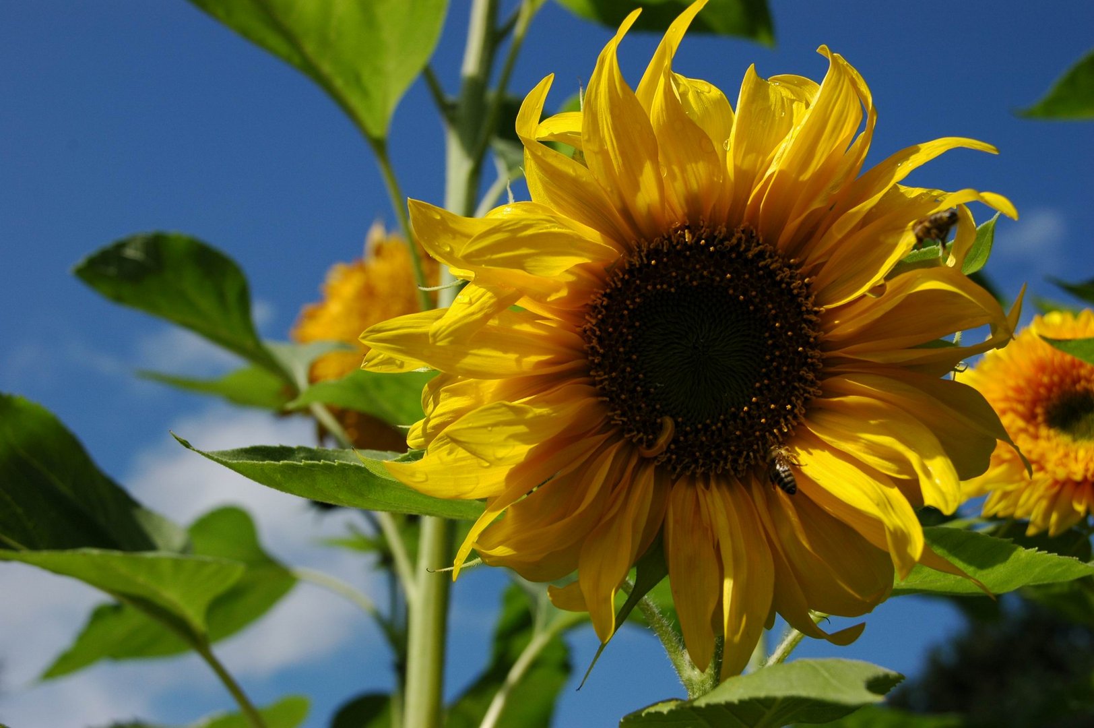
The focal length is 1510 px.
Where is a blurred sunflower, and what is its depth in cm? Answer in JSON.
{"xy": [359, 312], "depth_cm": 81.9}
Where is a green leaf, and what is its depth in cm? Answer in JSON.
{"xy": [337, 480], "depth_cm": 40.6}
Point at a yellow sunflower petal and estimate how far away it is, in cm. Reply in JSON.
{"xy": [622, 143], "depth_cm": 42.7}
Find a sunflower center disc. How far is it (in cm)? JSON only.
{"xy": [704, 348], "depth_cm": 46.1}
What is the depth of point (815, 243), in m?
0.44
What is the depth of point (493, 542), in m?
0.42
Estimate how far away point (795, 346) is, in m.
0.45
